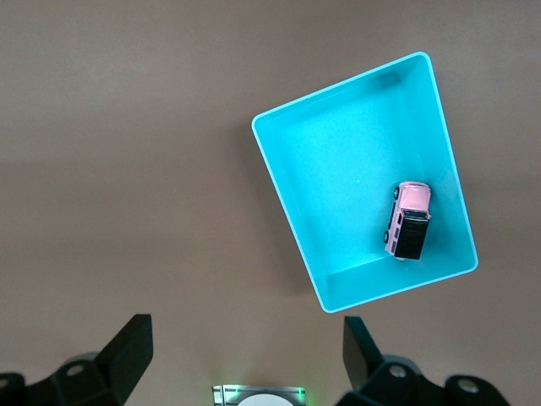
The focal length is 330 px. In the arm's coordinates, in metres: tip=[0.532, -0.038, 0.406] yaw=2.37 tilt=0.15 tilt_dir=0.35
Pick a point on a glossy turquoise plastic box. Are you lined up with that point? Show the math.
Glossy turquoise plastic box: at (339, 145)
Where the gripper would land: (277, 191)
Offset right in the image ≈ 0.098 m
Offset up in the image ≈ 0.055 m
Image right, in the arm's axes = (cos(yaw), sin(yaw)) = (cos(2.37), sin(2.37)) = (-0.717, 0.697)
Image up, in the arm's axes = (-sin(yaw), cos(yaw)) = (-0.697, -0.717)
Move = offset right × image right + offset up × image up = 0.098 × (-0.717, 0.697) + 0.055 × (-0.697, -0.717) = (-0.109, 0.029) m
Target = tip + move = (0.532, -0.038) + (-0.109, 0.029) = (0.423, -0.009) m
Distance to move = √((-0.109)² + 0.029²) = 0.113 m
Lined up (within 0.02 m)? 0.113 ≥ 0.02, so no
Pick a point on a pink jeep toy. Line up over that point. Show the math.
Pink jeep toy: at (404, 234)
Where the gripper would land: (277, 191)
Offset right in the image ≈ 0.199 m
Offset up in the image ≈ -0.080 m
Image right, in the arm's axes = (cos(yaw), sin(yaw)) = (cos(2.37), sin(2.37)) = (-0.717, 0.697)
Image up, in the arm's axes = (-sin(yaw), cos(yaw)) = (-0.697, -0.717)
Move = offset right × image right + offset up × image up = 0.199 × (-0.717, 0.697) + (-0.080) × (-0.697, -0.717) = (-0.087, 0.196) m
Target = tip + move = (0.532, -0.038) + (-0.087, 0.196) = (0.445, 0.158) m
Distance to move = √((-0.087)² + 0.196²) = 0.214 m
Lined up before moving (within 0.02 m)? 0.214 ≥ 0.02, so no
